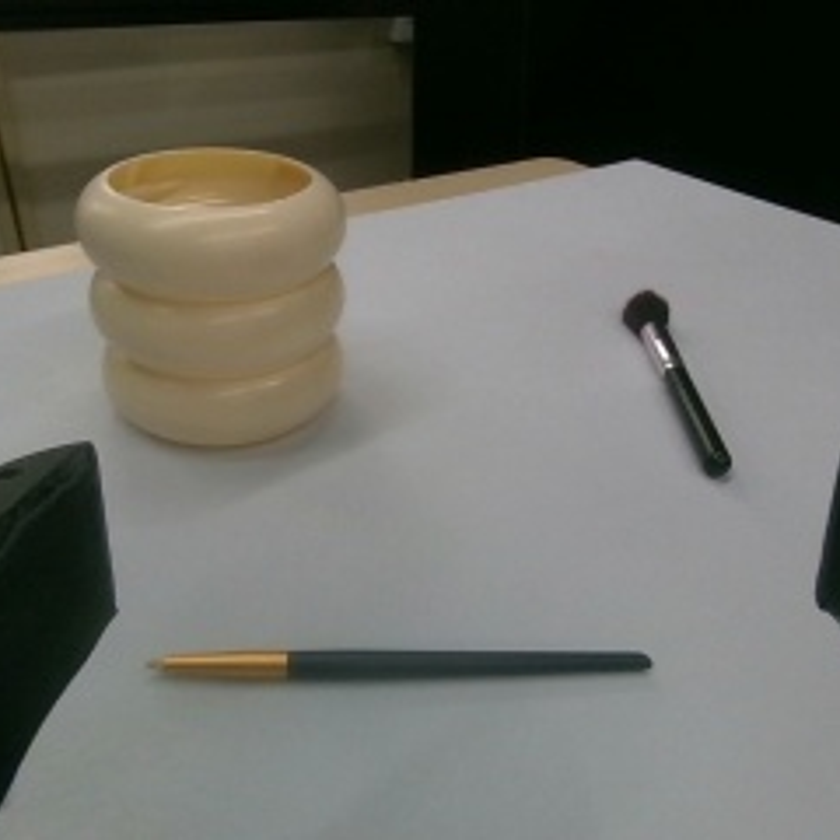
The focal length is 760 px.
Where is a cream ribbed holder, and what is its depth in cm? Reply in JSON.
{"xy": [211, 225], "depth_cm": 26.2}
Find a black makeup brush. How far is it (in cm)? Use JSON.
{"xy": [649, 309], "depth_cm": 41.3}
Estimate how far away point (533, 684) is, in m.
0.226
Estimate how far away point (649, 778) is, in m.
0.203
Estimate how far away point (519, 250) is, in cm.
51.7
